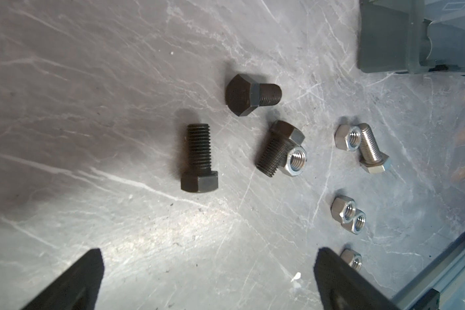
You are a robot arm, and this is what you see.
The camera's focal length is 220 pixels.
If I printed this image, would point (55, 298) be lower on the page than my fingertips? Yes
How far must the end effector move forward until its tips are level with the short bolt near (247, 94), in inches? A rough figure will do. 3 inches
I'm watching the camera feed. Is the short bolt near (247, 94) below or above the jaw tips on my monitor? Above
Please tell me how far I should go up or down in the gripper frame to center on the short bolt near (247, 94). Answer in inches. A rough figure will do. Up 2 inches
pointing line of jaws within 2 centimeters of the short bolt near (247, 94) No
